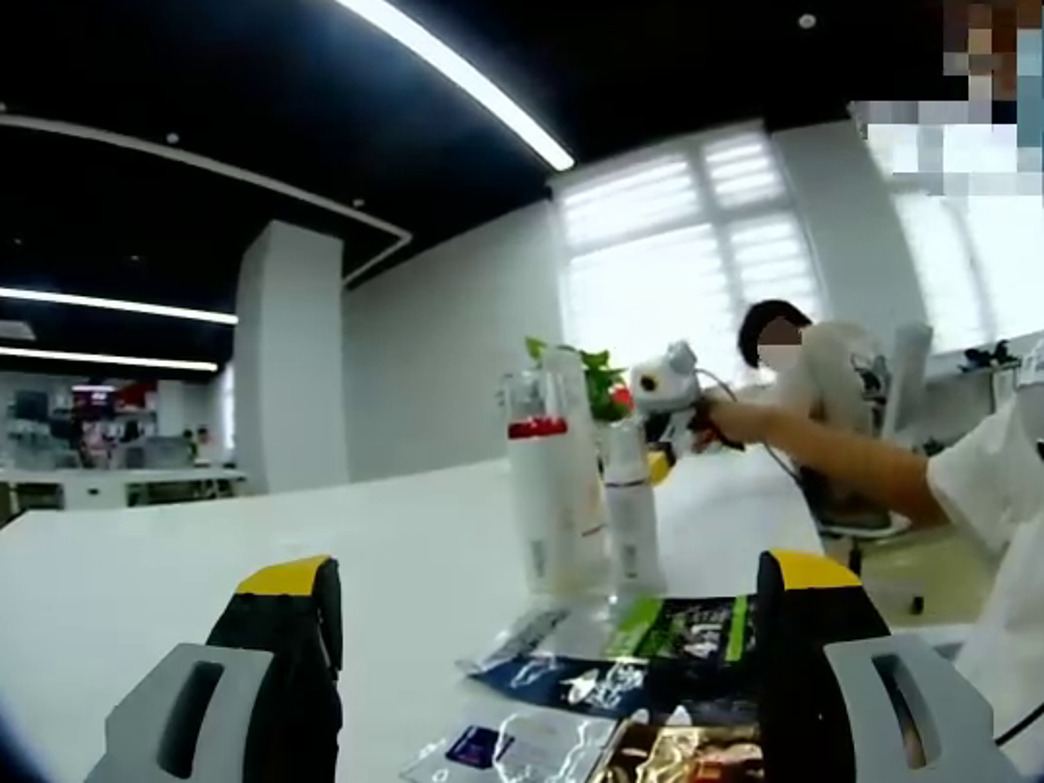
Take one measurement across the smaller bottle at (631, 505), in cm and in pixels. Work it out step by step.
Actual span ≈ 3.1 cm
Opposite edges: (607, 509), (654, 503)
Apparent span = √((654 − 607)² + (509 − 503)²) = 47 px
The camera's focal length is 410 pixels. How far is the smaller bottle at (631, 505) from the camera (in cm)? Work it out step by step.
Depth = focal length × actual span ÷ apparent span = 410 × 3.1 ÷ 47 = 27.0 cm
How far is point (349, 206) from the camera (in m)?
2.72
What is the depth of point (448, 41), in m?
1.39
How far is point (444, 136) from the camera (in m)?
2.50
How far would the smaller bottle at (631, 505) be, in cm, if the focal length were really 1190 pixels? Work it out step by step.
Depth = focal length × actual span ÷ apparent span = 1190 × 3.1 ÷ 47 = 78.5 cm
